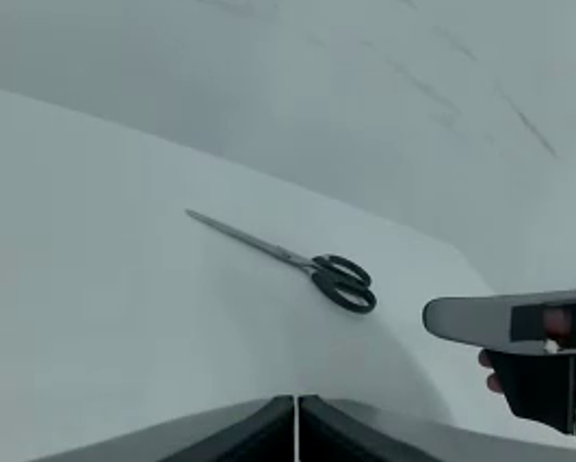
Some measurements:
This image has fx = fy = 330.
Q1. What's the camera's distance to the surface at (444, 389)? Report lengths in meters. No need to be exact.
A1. 0.24

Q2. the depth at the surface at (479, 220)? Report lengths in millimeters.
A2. 846

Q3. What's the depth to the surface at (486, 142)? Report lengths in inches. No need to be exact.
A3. 27

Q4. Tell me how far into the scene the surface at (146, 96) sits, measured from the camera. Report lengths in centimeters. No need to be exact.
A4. 47

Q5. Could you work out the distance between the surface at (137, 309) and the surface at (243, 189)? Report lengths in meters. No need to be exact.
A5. 0.19

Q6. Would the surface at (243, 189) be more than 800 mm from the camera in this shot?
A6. Nope

